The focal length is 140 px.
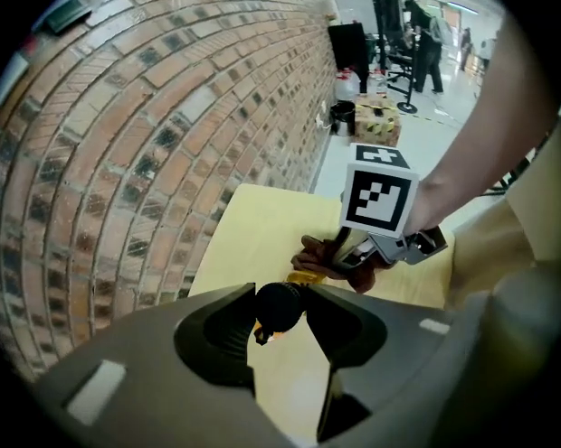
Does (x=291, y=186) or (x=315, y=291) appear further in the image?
(x=291, y=186)

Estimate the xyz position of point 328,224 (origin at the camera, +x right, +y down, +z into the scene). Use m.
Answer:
(0.107, 0.001, 0.293)

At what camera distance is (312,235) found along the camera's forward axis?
29.9cm

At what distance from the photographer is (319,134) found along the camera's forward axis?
100.3 centimetres

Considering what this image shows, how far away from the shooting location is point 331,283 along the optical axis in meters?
0.253

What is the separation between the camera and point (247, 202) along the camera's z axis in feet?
1.329

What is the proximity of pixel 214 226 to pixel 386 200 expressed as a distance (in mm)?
442

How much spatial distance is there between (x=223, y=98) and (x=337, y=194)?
1033 millimetres

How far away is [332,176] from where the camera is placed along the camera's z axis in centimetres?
114.9

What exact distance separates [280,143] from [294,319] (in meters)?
0.689

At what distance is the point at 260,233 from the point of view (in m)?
0.352

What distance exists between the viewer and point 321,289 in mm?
85

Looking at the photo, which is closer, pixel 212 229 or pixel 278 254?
pixel 278 254

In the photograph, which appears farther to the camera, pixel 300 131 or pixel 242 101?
pixel 300 131

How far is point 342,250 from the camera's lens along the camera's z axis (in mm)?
183

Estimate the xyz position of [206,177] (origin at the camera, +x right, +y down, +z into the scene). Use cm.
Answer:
(-21.0, -13.2, 34.7)

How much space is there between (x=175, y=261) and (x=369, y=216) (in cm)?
44.9

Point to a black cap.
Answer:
(278, 305)
